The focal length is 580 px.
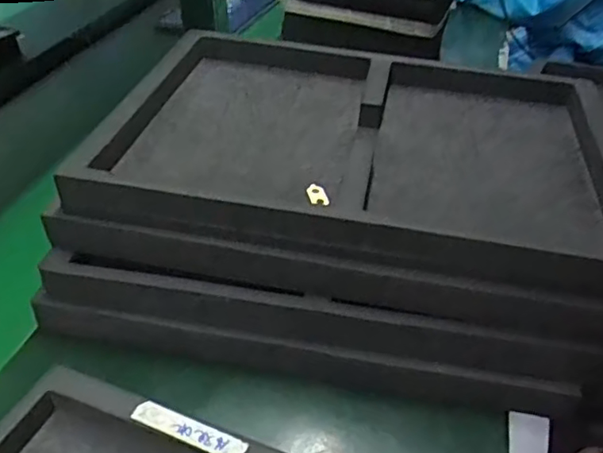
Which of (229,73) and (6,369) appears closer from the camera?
(6,369)

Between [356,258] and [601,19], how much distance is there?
82.1 centimetres

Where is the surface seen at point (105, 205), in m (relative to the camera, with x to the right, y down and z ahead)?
(-0.146, -0.016, 0.436)

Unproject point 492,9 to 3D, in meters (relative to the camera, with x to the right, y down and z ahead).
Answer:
(0.338, -0.383, 1.010)

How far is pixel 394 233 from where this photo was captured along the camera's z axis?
0.398m

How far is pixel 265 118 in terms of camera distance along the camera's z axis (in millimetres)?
543

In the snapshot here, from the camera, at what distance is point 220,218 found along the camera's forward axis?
426mm

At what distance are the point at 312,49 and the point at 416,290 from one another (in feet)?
1.047

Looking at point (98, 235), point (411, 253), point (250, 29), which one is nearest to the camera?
point (411, 253)

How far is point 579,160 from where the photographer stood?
1.587 ft

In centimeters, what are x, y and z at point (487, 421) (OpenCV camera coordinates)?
(14.1, 14.8, 43.3)

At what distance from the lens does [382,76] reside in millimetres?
551

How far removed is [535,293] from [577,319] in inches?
1.50

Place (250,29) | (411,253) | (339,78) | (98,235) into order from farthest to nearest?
(250,29)
(339,78)
(98,235)
(411,253)

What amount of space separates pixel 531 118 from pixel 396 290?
0.246 metres

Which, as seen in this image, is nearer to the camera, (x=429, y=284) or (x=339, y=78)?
(x=429, y=284)

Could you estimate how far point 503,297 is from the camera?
403 mm

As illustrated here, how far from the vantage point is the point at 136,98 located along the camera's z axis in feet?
1.676

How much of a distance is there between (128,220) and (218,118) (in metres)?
0.150

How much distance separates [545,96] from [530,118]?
0.111 ft

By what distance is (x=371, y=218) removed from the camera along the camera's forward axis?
0.403 metres

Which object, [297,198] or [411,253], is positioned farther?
[297,198]

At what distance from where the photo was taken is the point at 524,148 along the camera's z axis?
507mm
